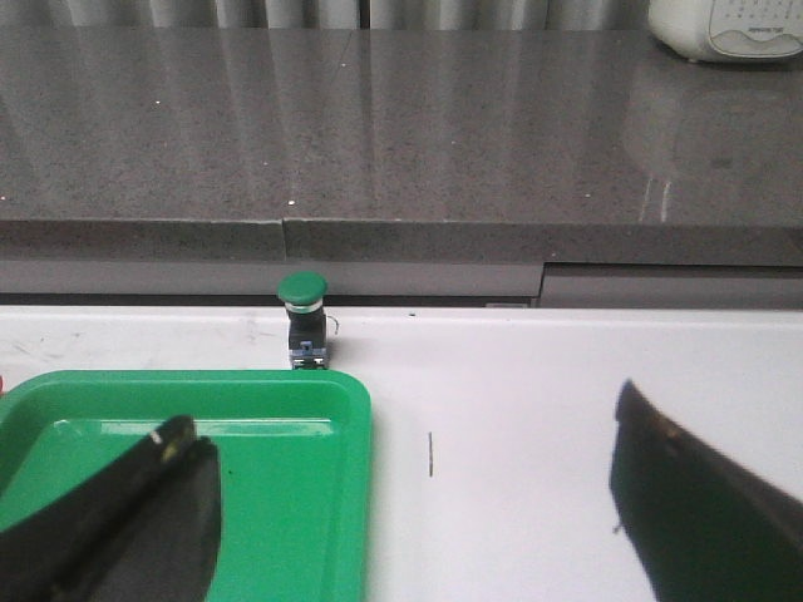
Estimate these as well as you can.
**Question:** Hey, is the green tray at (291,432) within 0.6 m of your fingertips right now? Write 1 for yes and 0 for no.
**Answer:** 1

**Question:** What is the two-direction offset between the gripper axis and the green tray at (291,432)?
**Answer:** 0.082 m left; 0.185 m down

